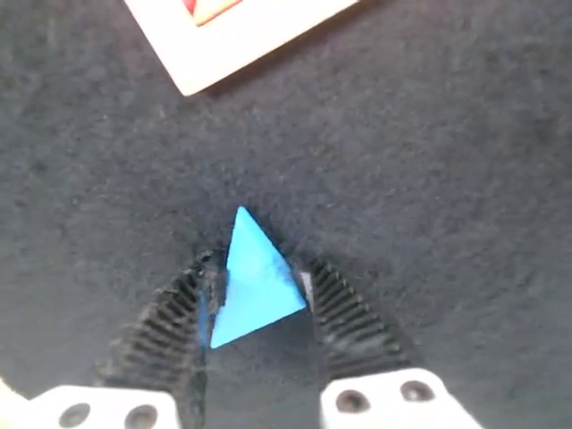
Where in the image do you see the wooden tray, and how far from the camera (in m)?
(235, 55), 0.089 m

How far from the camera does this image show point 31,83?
9.8cm

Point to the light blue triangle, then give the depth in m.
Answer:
(256, 291), 0.115 m

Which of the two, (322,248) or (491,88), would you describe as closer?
(491,88)

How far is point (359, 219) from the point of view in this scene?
111 millimetres

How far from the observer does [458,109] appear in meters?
0.095

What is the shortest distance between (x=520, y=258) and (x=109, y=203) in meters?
0.117

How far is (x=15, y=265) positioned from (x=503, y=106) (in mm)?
145

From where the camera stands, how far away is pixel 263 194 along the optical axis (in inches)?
4.27

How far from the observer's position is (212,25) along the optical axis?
8.6 cm

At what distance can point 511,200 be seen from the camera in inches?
4.20

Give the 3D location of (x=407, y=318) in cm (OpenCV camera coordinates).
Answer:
(3.6, 3.3, 12.9)

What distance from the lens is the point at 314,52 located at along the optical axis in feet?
0.296

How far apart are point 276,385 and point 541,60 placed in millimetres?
129

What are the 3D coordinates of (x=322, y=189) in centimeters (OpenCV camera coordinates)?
(0.7, -0.7, 10.7)

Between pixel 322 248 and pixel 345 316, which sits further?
pixel 322 248

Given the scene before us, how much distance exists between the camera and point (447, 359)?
0.450 feet

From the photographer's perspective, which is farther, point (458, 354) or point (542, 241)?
point (458, 354)

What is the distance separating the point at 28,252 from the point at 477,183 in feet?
0.430
